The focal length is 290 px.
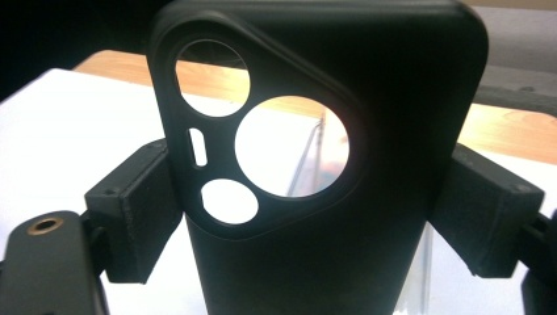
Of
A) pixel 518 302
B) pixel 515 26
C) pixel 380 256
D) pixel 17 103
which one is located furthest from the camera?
pixel 515 26

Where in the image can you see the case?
[315, 197]

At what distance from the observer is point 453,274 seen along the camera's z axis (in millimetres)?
226

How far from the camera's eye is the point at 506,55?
4.470 ft

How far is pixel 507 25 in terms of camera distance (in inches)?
50.93

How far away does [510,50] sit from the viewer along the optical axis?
53.08 inches

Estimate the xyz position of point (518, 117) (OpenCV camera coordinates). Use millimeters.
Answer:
(293, -49, 346)

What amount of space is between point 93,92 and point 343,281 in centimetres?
52.8

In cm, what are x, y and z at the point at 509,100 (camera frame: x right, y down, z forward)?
(98.8, -24.4, 121.2)

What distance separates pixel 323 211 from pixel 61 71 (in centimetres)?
65.0

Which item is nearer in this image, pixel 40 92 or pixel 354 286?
pixel 354 286

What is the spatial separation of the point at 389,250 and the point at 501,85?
1.580 metres

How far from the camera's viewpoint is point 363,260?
0.092 m

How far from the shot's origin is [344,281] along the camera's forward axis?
0.317 feet

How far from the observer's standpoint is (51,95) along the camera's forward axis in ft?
1.610

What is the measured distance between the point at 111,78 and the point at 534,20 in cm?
167.4

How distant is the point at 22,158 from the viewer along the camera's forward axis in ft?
1.301

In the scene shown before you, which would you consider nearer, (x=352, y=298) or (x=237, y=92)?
(x=352, y=298)
